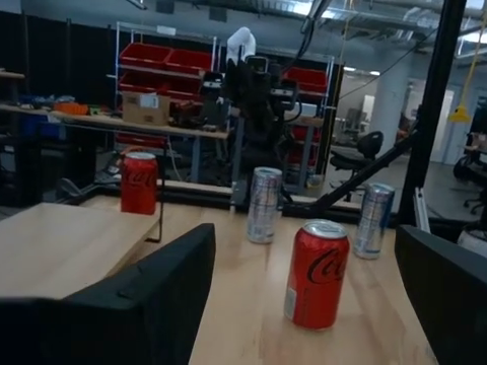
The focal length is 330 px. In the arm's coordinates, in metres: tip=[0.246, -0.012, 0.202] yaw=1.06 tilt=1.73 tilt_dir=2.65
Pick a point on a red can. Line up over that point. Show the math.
Red can: at (321, 243)
Going straight down, the gripper lands: below the picture
Gap right in the picture ≈ 0.043 m
Gap up in the picture ≈ 0.240 m
Picture right, in the arm's axes = (cos(yaw), sin(yaw)) = (cos(1.06), sin(1.06)) = (0.489, 0.872)
Picture up, in the arm's axes = (-sin(yaw), cos(yaw)) = (-0.872, 0.489)
Move = gap right × picture right + gap up × picture up = 0.043 × (0.489, 0.872) + 0.240 × (-0.872, 0.489) = (-0.188, 0.155) m
Target = tip + move = (0.246, -0.012) + (-0.188, 0.155) = (0.058, 0.143) m
Length of the move = √((-0.188)² + 0.155²) = 0.244 m
Lined up before moving (within 0.02 m)? 0.244 ≥ 0.02, so no
